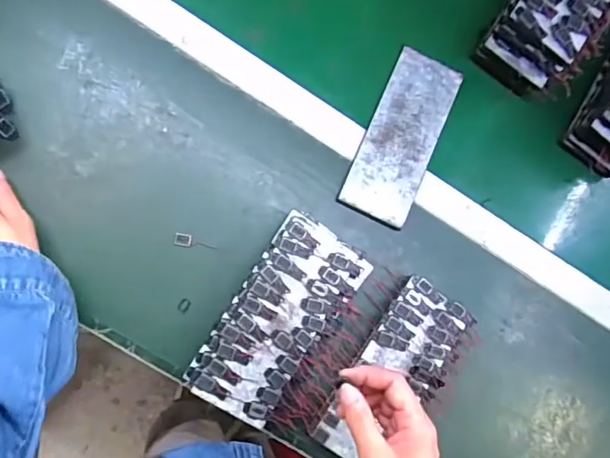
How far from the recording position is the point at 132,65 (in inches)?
21.42

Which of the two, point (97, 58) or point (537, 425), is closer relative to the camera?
point (97, 58)

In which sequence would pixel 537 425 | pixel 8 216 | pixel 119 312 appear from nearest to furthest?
pixel 8 216 → pixel 119 312 → pixel 537 425

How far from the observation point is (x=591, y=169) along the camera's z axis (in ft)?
2.000

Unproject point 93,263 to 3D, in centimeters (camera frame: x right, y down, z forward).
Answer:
(-21.8, 3.5, 52.5)

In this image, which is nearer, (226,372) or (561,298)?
(226,372)

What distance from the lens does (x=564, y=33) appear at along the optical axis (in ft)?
1.692

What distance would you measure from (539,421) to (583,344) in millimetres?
111

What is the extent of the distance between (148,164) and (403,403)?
1.136 ft

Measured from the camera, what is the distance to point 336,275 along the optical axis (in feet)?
1.717

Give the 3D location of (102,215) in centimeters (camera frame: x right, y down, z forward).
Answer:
(-21.0, -1.4, 53.2)

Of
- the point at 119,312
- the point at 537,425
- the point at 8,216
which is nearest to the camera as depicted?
the point at 8,216

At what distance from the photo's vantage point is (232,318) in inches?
19.90

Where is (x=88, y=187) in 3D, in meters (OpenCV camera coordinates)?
(-0.225, -0.043, 0.531)

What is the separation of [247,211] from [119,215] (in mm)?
133

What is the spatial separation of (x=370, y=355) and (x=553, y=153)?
0.339 meters

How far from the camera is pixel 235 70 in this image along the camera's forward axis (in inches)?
22.30

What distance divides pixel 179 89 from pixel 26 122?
0.518 ft

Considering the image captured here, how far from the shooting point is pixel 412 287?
0.552 metres

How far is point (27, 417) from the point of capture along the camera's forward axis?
38.1cm

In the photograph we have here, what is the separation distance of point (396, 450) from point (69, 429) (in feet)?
3.278

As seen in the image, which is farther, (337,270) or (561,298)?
(561,298)

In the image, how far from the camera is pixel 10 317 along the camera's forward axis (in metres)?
0.402
